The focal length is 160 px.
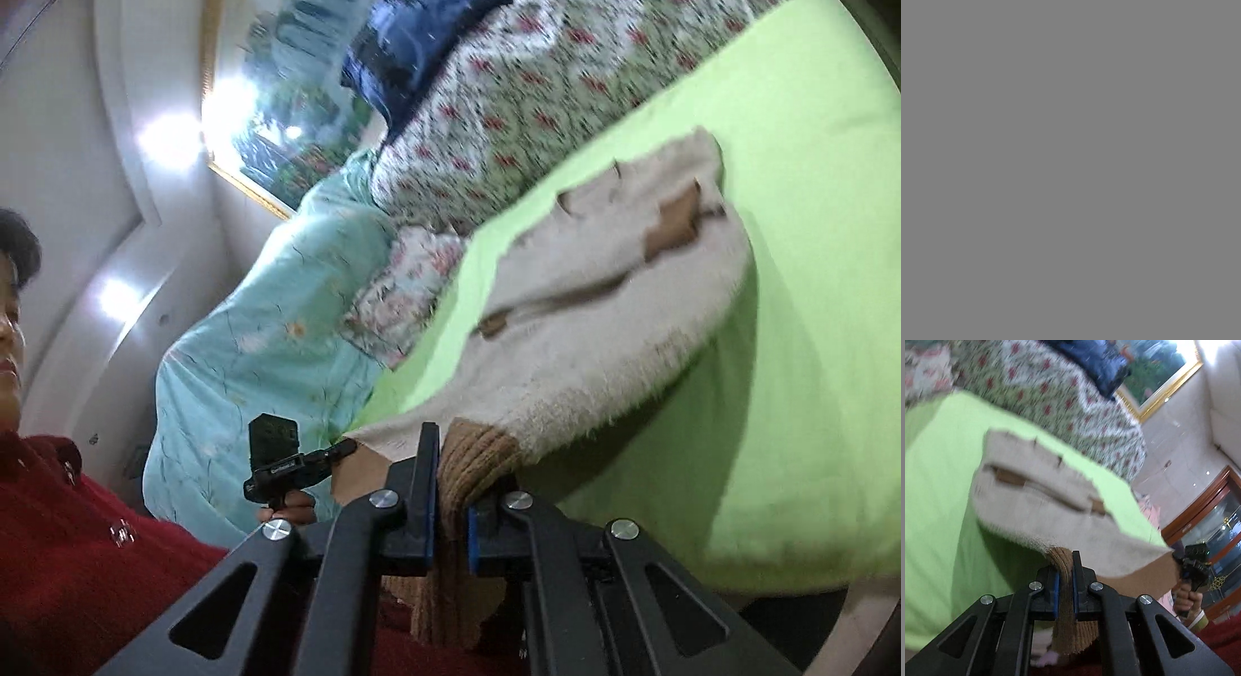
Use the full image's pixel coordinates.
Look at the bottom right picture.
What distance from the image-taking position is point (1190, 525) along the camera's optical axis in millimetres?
1875

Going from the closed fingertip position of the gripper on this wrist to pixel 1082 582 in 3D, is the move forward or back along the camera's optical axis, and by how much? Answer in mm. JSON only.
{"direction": "back", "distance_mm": 46}

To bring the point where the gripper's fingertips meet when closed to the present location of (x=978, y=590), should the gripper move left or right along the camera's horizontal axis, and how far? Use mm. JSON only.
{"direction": "left", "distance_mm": 124}

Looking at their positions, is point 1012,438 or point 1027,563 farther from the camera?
point 1012,438

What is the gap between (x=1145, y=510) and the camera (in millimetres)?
1689

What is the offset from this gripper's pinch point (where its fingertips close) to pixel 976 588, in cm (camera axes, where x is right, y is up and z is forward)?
(-12.7, -7.0, 4.1)

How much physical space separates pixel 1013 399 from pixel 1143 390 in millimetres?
966

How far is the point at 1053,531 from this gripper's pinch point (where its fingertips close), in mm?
212

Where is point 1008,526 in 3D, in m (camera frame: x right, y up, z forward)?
(-0.113, -0.032, 0.263)

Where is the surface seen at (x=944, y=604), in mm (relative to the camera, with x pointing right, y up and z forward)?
(-160, -121, 123)

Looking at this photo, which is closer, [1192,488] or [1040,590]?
[1040,590]

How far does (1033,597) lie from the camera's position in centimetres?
7.0

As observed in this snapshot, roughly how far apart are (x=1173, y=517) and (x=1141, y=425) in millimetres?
1488

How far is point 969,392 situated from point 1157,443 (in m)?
1.573

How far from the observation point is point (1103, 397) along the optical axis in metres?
0.695

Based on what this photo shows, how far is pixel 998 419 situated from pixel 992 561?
19.94 inches

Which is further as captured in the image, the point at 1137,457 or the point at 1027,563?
the point at 1137,457

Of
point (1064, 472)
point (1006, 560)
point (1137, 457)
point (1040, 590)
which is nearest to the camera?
point (1040, 590)

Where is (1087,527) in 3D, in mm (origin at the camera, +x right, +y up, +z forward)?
(41, -52, 433)

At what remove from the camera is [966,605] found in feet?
0.476

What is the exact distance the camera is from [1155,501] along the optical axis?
192.1 centimetres

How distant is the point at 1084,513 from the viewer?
0.477 metres

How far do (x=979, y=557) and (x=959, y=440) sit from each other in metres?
0.305

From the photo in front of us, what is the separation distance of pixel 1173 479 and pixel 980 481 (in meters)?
2.068

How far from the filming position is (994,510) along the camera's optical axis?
26.4 cm

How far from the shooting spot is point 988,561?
8.22 inches

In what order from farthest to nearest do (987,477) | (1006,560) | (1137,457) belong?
(1137,457)
(987,477)
(1006,560)
